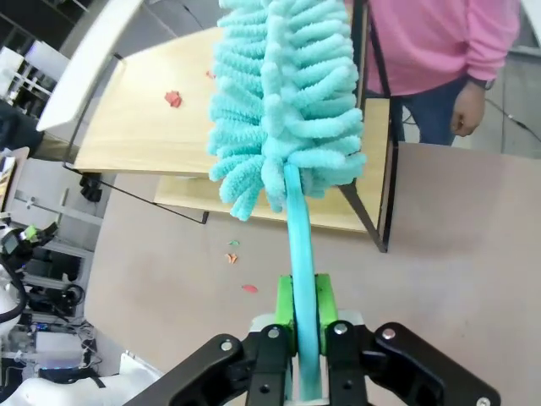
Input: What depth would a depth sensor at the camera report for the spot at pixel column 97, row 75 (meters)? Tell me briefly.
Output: Looks like 1.249 metres.
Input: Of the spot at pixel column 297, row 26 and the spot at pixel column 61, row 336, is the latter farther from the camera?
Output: Yes
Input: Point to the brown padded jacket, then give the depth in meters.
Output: I can't tell, because I don't see any brown padded jacket.
